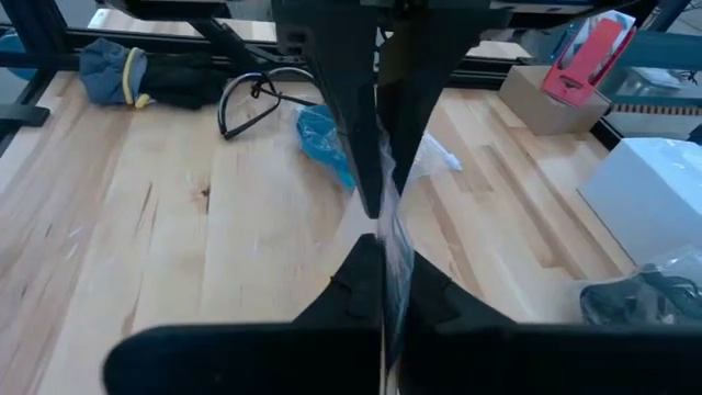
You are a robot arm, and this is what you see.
**Question:** If I'm looking through this camera, how far away is the spot at 337,264?
**Answer:** 307mm from the camera.

**Question:** Report the point-to-point distance between the spot at 671,115 and the spot at 468,117.
**Answer:** They're about 2762mm apart.

**Question:** What's the depth to the spot at 468,117?
**Answer:** 503mm, roughly.

**Question:** please estimate depth for the spot at 403,177
**Answer:** Roughly 135mm from the viewpoint.

**Question:** The spot at 403,177 from the spot at 337,264, distance?
**Answer:** roughly 187mm

